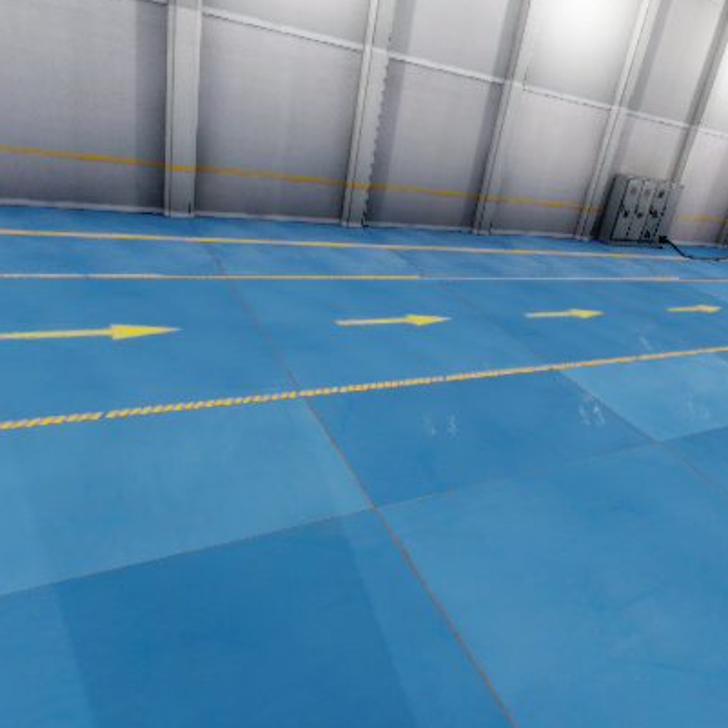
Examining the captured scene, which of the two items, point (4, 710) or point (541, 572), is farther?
point (541, 572)

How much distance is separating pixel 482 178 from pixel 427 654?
44.9 ft

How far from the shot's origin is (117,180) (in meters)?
12.3

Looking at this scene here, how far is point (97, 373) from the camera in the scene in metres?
6.89

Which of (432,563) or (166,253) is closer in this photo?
(432,563)

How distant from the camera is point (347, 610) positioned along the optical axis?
4.42 m

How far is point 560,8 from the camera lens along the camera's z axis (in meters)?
13.9

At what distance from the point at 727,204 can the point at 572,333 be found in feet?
50.4

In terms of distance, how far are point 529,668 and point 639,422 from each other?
4.46 meters

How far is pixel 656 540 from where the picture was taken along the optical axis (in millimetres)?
5431

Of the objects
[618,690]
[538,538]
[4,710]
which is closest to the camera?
[4,710]

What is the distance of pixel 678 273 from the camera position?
15.8 meters

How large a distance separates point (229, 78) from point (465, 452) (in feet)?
31.8

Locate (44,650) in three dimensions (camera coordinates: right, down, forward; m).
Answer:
(-1.89, 1.72, 3.99)

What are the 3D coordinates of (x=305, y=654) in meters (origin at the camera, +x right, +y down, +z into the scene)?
(-0.34, 1.91, 4.09)

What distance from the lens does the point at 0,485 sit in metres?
5.21

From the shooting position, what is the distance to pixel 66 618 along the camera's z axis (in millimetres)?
4199

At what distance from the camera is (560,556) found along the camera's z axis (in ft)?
16.8

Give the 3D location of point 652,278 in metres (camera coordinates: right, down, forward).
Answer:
(7.90, -2.33, 14.73)

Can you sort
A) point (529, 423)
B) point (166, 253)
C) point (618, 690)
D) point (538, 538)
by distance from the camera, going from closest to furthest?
point (618, 690), point (538, 538), point (529, 423), point (166, 253)

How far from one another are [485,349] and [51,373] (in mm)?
5637

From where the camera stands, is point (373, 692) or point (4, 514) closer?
point (373, 692)

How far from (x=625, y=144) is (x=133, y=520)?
1755 centimetres
